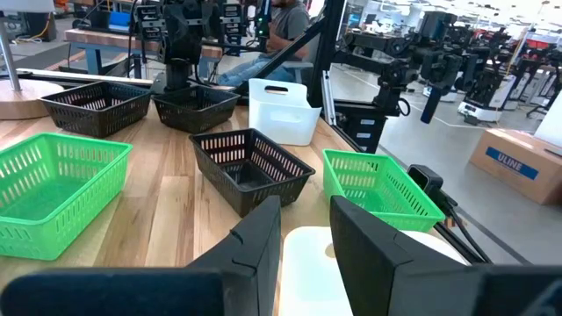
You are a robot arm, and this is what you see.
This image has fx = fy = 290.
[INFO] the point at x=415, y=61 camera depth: 0.777 meters.
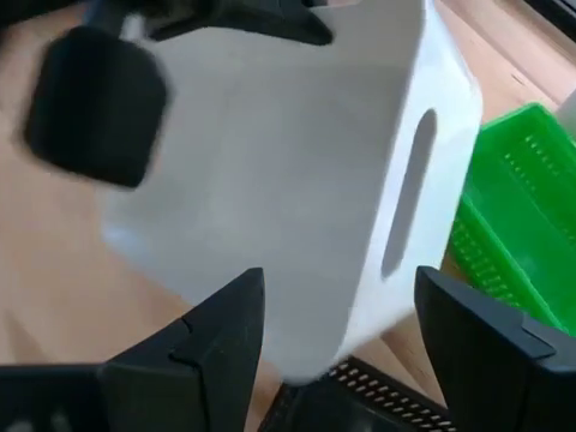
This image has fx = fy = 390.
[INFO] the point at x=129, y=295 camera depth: 0.280 meters.
